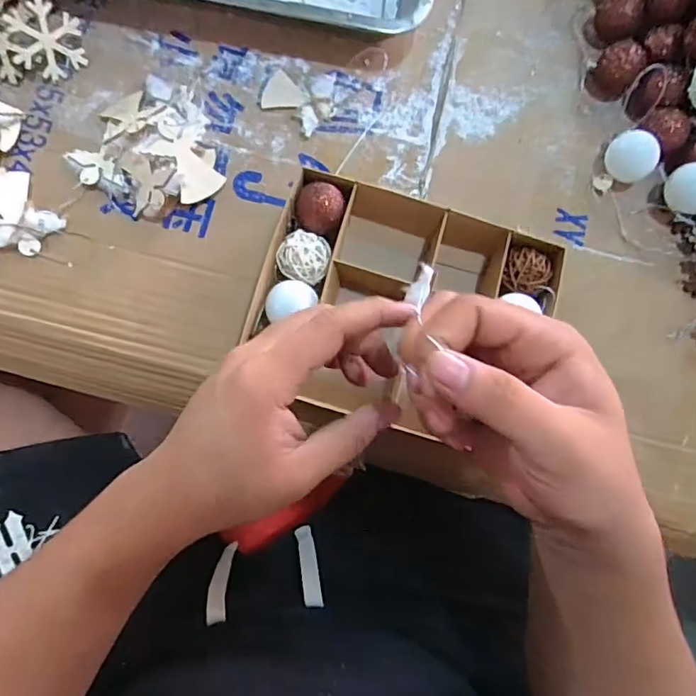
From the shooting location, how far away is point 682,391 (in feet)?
1.313

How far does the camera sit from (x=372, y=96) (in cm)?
43.3

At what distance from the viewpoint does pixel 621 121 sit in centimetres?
44.7

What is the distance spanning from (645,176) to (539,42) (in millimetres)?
152

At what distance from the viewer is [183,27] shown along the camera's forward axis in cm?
43.5

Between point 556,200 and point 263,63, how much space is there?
10.65 inches

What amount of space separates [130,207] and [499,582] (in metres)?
0.415

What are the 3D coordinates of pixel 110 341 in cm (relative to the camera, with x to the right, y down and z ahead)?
(-17.9, -0.5, 38.8)

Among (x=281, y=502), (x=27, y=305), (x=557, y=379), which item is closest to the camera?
(x=557, y=379)

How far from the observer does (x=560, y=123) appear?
1.450 ft

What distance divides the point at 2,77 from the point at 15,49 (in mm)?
25

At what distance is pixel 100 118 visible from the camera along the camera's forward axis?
1.358 ft

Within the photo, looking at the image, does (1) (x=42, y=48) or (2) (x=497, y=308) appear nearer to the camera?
(2) (x=497, y=308)

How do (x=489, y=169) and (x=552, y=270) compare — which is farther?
(x=489, y=169)

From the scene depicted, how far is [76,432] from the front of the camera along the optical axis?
0.518 m

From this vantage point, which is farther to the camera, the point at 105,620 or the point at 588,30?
the point at 588,30

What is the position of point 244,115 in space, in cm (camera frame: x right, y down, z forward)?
(-8.4, -19.0, 42.1)

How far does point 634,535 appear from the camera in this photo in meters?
0.235

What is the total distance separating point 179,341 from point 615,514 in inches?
12.28

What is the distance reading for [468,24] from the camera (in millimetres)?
452

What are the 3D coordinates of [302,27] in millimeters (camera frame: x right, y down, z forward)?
(-39, -271, 438)

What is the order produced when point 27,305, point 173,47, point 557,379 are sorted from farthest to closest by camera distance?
point 173,47, point 27,305, point 557,379

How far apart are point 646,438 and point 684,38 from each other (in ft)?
1.050
